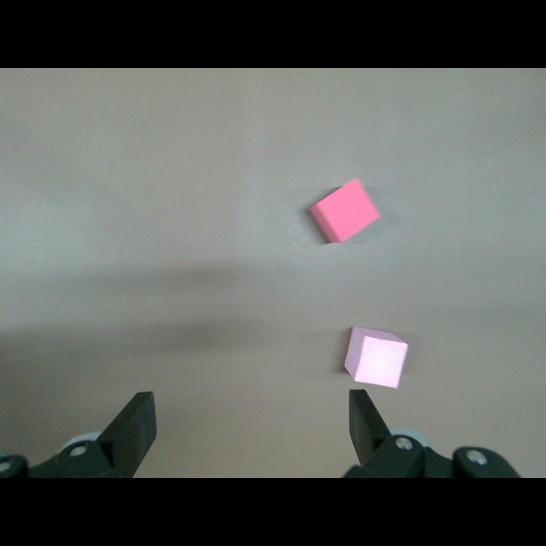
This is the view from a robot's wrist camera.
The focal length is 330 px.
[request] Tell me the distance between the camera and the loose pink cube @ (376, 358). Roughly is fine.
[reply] 44 centimetres
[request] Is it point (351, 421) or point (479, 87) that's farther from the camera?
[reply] Point (479, 87)
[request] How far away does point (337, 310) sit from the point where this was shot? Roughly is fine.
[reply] 49 centimetres
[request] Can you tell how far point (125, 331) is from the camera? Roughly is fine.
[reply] 48 centimetres
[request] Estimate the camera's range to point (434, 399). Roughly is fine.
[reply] 51 centimetres
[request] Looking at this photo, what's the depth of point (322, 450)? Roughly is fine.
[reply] 51 centimetres
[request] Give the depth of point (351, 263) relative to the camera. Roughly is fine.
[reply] 48 centimetres
